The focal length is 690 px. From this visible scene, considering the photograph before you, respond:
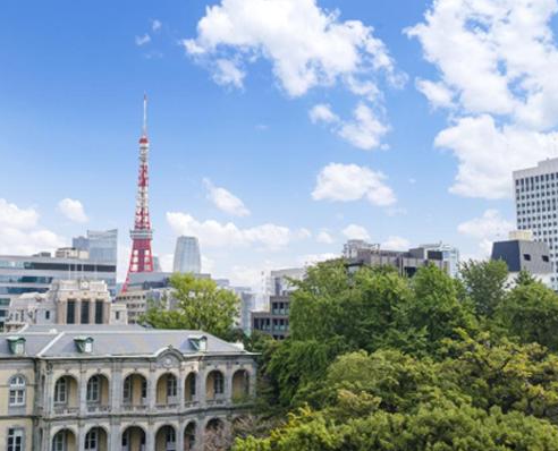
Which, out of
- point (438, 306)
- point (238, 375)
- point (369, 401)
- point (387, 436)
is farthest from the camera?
point (238, 375)

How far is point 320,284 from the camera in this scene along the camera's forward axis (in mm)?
65591

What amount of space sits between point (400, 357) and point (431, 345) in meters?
10.0

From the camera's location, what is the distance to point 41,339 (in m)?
55.9

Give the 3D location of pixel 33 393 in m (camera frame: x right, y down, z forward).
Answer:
(-19.52, 13.42, 53.34)

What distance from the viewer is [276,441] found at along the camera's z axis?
28.6 meters

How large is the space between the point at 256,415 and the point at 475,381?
2610 centimetres

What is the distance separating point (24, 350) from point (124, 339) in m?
8.42

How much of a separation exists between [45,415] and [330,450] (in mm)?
34683

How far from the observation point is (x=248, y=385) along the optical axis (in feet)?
211

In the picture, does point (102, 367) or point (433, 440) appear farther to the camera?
point (102, 367)

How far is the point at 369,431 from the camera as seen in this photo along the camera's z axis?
2533 cm

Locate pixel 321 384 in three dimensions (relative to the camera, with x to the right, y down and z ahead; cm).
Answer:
(295, 1116, 4837)

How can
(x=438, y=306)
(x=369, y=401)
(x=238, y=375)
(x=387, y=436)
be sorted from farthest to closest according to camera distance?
(x=238, y=375) > (x=438, y=306) > (x=369, y=401) > (x=387, y=436)

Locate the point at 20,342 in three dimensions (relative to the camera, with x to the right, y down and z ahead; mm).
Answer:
(-20492, 9345, 53357)

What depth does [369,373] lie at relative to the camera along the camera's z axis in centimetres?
4042

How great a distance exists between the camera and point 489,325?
5041 centimetres

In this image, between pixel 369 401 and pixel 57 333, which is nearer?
pixel 369 401

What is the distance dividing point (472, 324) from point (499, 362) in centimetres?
1345

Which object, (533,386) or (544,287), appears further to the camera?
(544,287)

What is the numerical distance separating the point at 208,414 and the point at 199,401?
1.43m

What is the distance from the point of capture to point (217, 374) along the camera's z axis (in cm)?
6333

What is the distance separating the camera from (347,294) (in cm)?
5716
